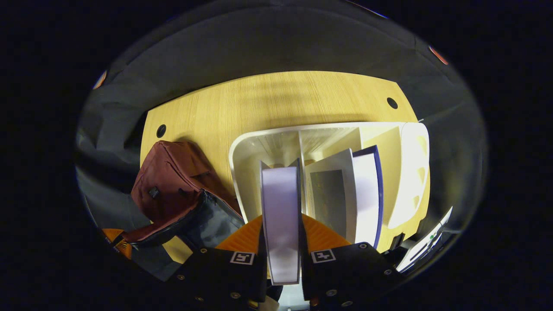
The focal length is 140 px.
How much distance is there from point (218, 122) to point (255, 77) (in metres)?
0.20

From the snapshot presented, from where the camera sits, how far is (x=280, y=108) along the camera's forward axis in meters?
0.34

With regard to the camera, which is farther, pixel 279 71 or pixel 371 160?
pixel 279 71

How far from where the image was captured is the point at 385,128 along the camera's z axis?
159mm

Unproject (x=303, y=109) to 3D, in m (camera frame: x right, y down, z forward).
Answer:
(0.068, -0.150, 0.341)

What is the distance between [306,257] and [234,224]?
273 mm

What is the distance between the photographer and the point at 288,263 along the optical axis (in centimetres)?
8.9

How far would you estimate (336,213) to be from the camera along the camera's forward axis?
12.9 centimetres

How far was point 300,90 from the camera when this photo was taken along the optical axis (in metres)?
0.35

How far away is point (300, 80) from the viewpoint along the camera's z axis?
13.73 inches

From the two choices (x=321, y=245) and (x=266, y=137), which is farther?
(x=266, y=137)

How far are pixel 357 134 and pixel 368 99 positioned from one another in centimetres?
31.8

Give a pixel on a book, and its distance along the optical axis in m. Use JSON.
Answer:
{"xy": [281, 207], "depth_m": 0.099}

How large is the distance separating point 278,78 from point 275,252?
0.45 meters

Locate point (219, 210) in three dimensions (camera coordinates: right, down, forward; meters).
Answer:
(-0.136, 0.136, 0.287)

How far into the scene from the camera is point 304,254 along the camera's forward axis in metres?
0.07

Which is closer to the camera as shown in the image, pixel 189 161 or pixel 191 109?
pixel 189 161

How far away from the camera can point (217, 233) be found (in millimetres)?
285
